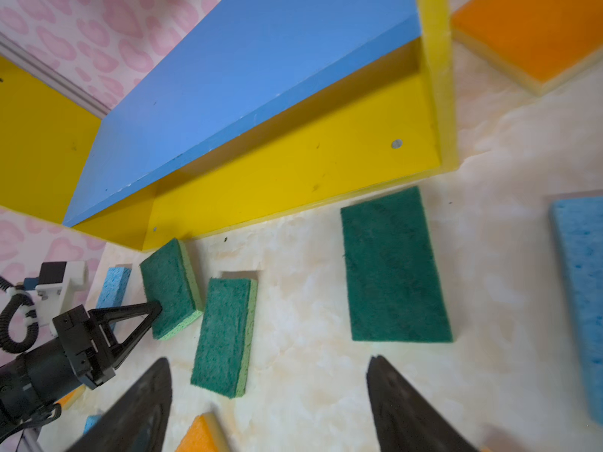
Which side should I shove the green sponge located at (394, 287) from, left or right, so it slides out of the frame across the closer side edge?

Left

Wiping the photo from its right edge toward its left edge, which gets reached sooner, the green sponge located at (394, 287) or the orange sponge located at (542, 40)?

The orange sponge

